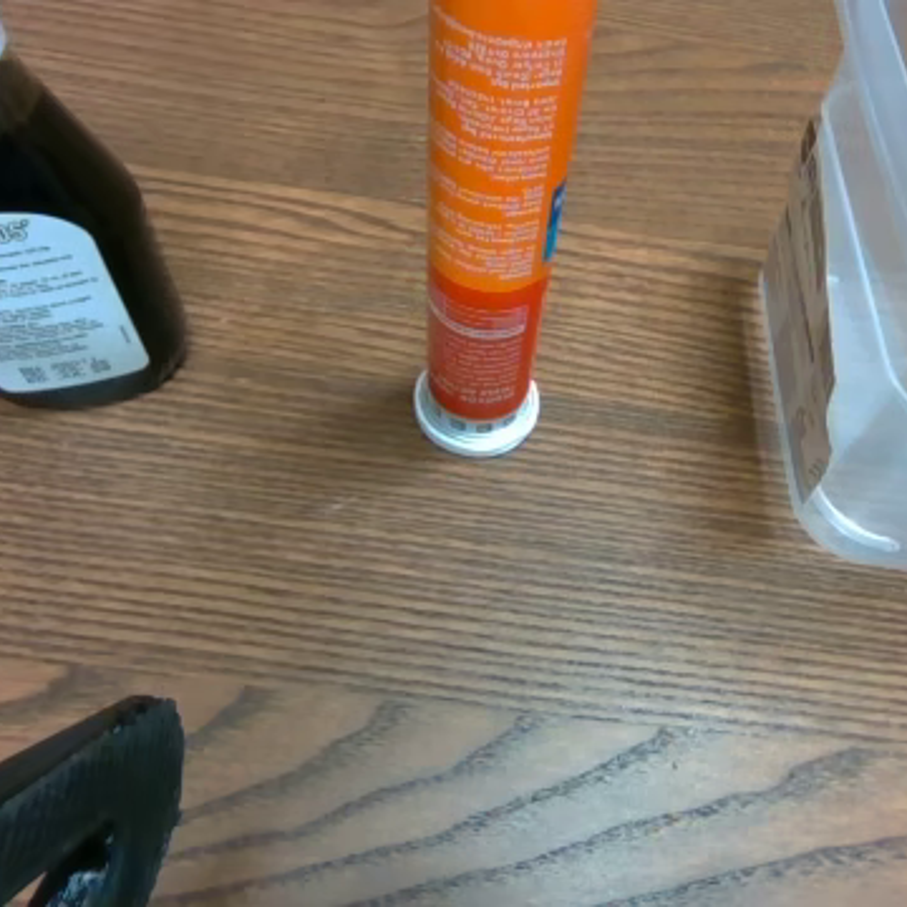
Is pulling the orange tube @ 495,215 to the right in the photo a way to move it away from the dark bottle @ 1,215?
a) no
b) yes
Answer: b
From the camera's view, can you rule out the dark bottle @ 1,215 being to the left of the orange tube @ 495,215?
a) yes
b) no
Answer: b
